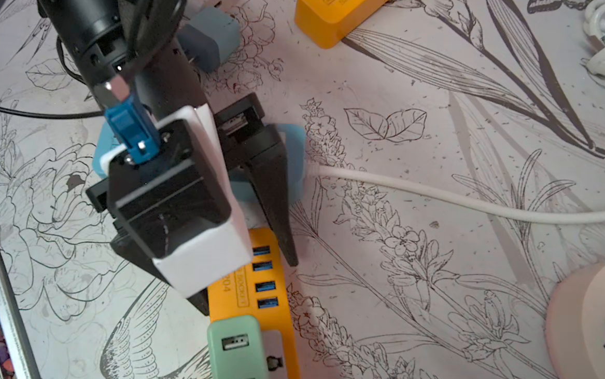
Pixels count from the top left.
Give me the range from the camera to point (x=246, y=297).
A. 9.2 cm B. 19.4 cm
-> B
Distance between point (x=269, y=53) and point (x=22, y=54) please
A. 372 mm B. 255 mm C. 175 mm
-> B
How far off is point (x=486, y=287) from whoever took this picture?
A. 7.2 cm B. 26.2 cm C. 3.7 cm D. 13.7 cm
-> B
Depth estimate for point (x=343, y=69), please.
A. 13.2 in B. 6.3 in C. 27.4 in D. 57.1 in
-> A
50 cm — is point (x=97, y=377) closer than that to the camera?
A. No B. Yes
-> B
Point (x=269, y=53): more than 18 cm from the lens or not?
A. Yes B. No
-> A
